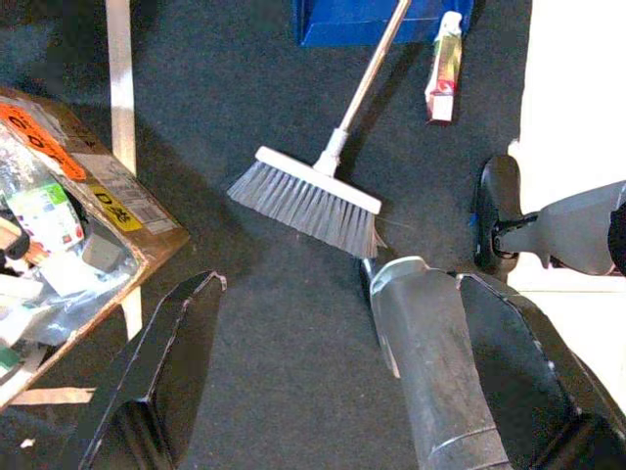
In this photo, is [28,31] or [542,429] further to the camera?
[28,31]

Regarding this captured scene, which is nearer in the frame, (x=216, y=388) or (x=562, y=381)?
(x=562, y=381)

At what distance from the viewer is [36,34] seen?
57.7 cm

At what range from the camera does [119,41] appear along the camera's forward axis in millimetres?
578

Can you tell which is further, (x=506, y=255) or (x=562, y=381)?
(x=506, y=255)

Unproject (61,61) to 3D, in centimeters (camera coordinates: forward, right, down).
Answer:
(57.9, -38.6, -25.3)

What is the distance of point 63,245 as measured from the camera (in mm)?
500

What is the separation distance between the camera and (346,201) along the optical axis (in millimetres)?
604

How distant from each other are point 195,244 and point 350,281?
0.262m

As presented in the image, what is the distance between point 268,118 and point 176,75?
0.497 ft

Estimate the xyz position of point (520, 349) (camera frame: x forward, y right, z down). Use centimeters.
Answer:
(7.9, 4.1, 2.4)

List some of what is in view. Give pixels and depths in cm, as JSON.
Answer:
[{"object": "broom", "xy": [310, 200], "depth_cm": 60.0}]

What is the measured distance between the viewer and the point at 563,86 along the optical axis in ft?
2.076

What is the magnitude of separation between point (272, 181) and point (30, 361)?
15.92 inches

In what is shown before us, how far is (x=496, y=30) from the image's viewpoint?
616mm

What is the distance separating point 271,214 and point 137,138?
0.800ft

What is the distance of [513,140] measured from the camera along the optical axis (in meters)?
0.642

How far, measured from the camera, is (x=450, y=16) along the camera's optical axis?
22.94 inches
